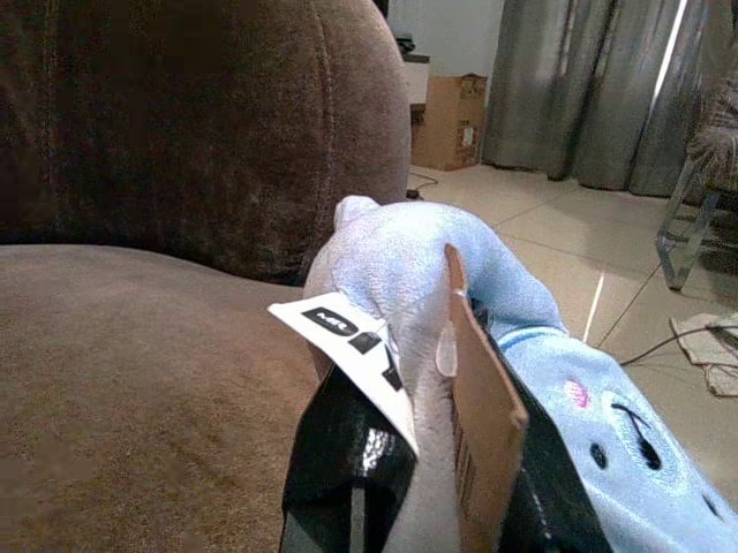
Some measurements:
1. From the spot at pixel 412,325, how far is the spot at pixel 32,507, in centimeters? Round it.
16
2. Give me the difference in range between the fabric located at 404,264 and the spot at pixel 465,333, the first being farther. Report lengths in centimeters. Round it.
2
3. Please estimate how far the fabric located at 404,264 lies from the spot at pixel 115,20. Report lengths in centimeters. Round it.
44
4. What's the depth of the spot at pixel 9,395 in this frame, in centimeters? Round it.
21
